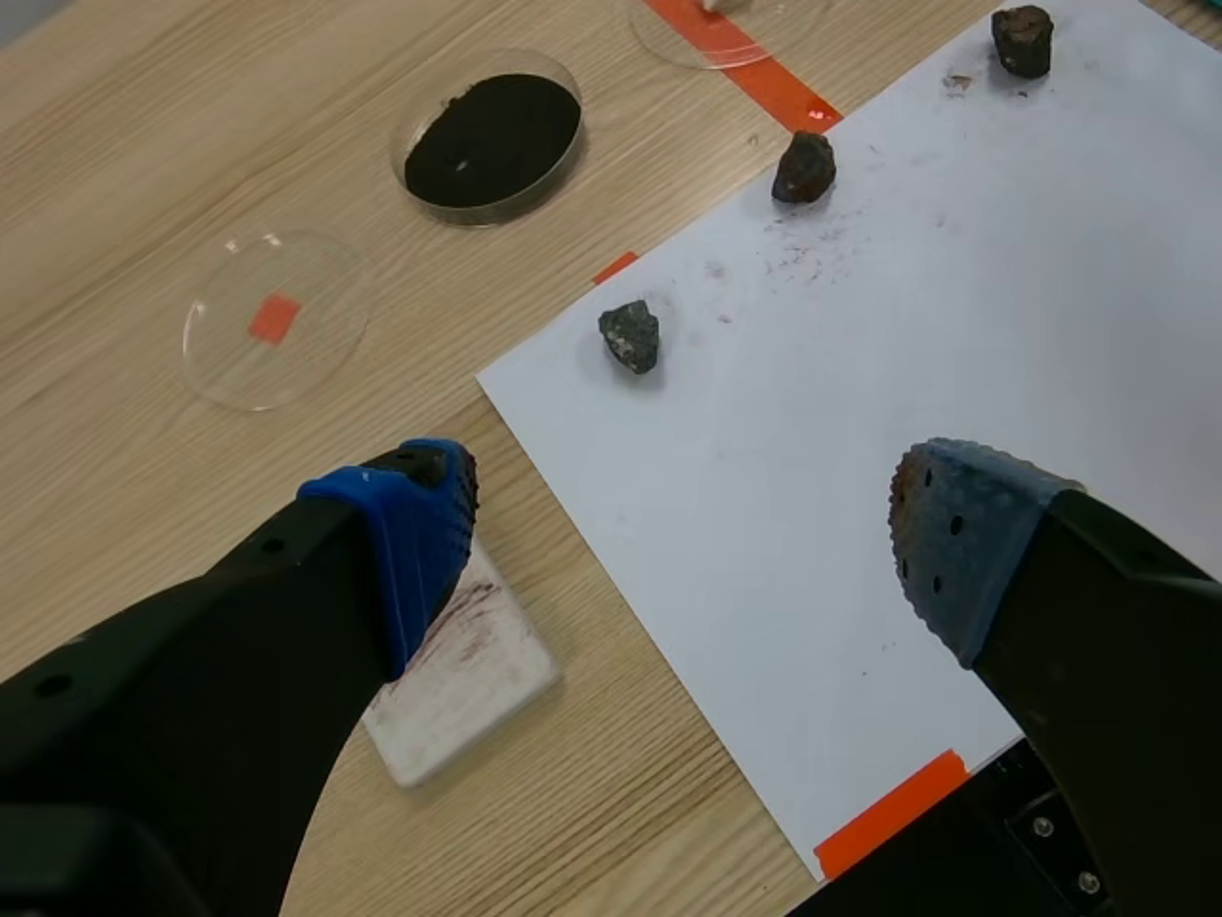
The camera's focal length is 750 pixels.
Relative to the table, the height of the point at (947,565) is 5.4 inches.
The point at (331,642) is 6.5 inches above the table.
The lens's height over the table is 9.8 inches.
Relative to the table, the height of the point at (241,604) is 7.2 inches.
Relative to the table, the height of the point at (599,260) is 0.0 inches.
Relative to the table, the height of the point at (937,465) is 5.6 inches.
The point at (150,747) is 7.5 inches above the table.
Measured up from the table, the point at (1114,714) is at 6.1 inches.
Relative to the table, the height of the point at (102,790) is 7.6 inches.
